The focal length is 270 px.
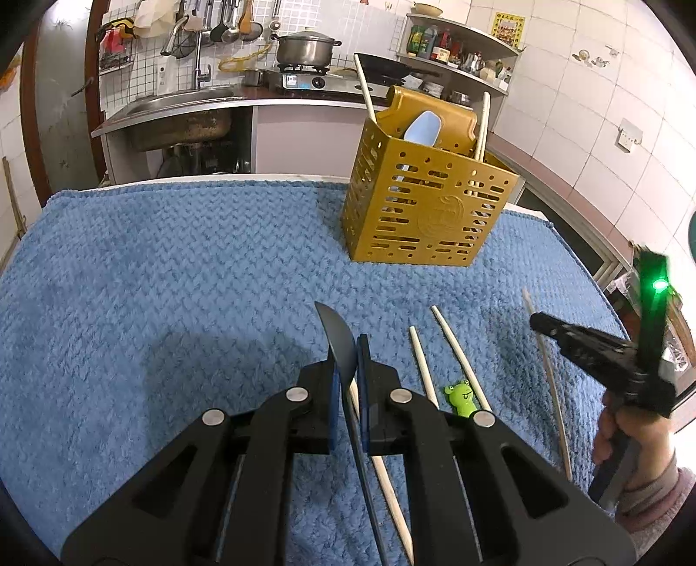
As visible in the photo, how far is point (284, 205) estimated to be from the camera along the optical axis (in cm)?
31.0

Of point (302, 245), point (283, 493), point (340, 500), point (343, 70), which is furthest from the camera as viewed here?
point (343, 70)

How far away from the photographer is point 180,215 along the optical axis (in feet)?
0.87

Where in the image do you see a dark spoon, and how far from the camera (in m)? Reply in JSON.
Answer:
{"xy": [337, 335], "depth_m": 0.116}

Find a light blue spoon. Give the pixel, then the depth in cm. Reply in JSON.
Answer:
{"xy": [422, 126], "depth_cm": 23.5}

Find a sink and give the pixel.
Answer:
(182, 100)

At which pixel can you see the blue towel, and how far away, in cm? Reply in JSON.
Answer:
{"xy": [173, 283], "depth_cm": 20.3}

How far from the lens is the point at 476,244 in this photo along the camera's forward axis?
0.28 m

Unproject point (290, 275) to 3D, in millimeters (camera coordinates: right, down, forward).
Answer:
(-51, -2, 238)

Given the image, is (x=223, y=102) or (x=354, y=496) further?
(x=223, y=102)

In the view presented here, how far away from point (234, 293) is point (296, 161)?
1002 millimetres

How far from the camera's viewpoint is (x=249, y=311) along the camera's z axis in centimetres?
20.5

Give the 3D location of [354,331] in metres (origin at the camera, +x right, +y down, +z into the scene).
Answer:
(0.006, 0.043, 0.212)

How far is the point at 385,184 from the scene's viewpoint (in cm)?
21.0

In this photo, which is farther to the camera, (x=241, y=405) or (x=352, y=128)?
(x=352, y=128)

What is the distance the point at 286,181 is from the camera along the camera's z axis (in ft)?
1.13

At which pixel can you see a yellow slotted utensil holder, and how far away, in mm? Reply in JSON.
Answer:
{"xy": [424, 204], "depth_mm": 229}

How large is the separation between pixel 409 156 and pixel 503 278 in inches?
8.45

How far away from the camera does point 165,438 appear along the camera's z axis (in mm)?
120

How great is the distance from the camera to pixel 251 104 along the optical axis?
2.441 ft

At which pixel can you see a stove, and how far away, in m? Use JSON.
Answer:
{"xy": [333, 83], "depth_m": 0.875}

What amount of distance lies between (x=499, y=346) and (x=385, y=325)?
0.12 meters

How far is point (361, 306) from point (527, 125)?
172.2 cm
